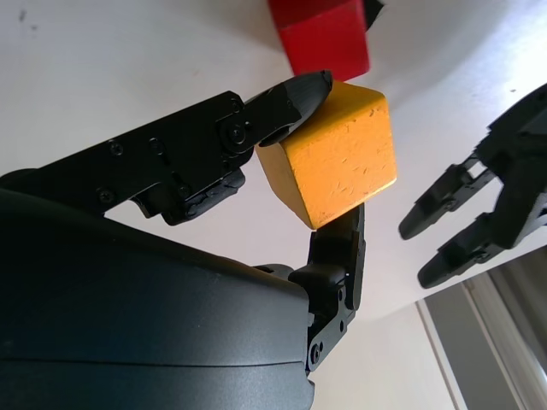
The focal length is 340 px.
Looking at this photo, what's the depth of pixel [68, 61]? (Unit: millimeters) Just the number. 225
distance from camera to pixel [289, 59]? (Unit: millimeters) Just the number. 189
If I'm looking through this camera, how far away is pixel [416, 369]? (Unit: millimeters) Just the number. 1352
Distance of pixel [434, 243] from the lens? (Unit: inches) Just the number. 21.5
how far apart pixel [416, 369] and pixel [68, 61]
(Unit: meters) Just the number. 1.527
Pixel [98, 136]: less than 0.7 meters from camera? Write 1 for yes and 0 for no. 1
